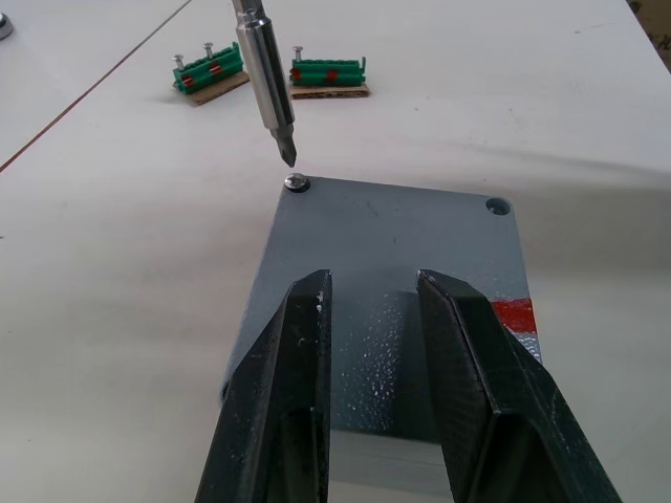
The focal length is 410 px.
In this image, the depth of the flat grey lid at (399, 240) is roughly 11.6 cm.
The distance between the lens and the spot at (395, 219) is 12.0 cm.
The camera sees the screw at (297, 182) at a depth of 12.6 cm.
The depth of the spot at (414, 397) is 8.7 cm.
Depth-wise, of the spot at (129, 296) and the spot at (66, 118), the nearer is the spot at (129, 296).
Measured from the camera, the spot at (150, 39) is 32.3 cm away.
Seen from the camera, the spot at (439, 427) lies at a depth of 8.0 cm.
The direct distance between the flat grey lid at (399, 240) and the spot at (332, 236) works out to 1.9 cm.
